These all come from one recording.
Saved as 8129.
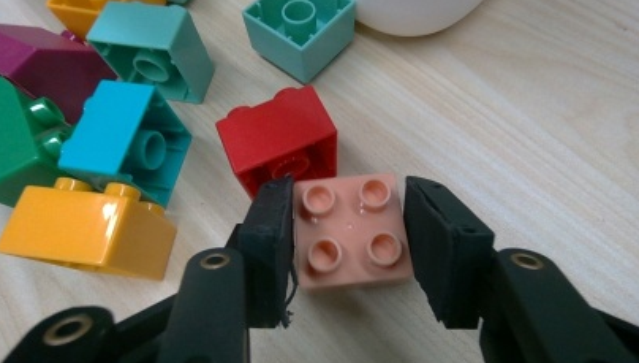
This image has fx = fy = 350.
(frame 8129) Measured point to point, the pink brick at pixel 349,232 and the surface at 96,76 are 0.125m apart.
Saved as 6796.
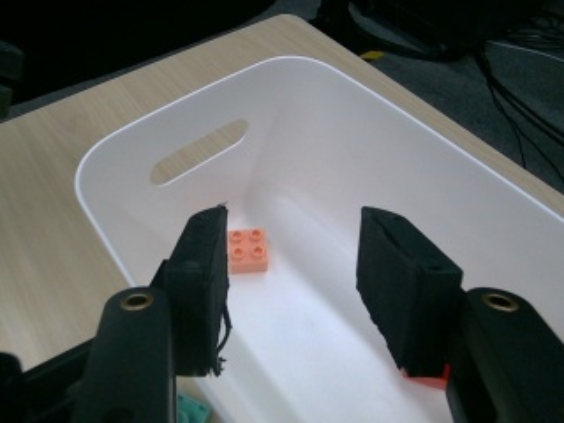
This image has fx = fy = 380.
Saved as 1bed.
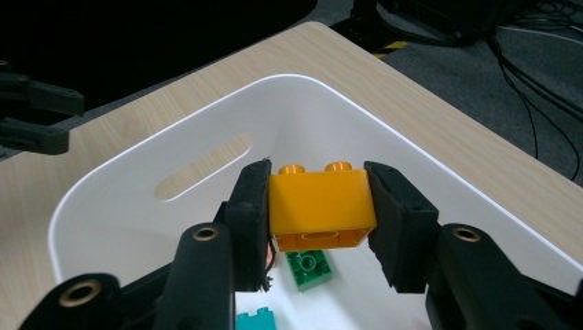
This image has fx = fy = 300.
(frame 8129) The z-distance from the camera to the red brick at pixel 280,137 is 0.098m.
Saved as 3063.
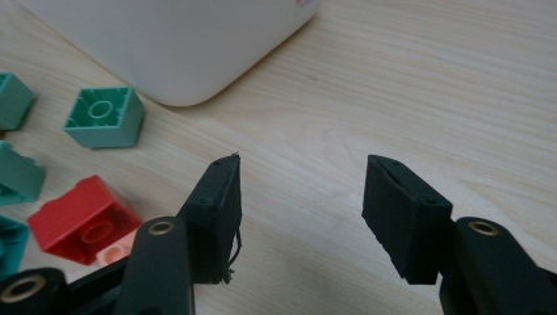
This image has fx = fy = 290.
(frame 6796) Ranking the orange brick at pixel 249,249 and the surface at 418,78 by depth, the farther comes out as the surface at 418,78.
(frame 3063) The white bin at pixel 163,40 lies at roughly 0.136m from the camera.
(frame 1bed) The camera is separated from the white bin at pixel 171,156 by 0.198m.
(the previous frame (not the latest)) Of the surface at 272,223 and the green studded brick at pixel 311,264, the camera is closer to the surface at 272,223.
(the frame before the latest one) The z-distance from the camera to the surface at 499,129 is 1.170m.
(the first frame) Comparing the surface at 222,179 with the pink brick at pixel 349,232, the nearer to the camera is the pink brick at pixel 349,232.
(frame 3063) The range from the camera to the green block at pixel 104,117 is 0.161m.
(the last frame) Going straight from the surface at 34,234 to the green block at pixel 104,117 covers 0.071m.
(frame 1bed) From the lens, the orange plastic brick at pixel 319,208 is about 0.090m away.
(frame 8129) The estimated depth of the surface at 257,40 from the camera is 0.137m.
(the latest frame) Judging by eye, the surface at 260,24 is 0.183m from the camera.
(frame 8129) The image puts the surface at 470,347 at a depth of 0.103m.
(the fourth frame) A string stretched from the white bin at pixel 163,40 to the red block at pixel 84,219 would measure 0.088m.
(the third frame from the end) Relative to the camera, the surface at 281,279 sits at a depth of 0.324m.
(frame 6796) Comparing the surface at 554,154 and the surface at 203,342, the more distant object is the surface at 554,154.
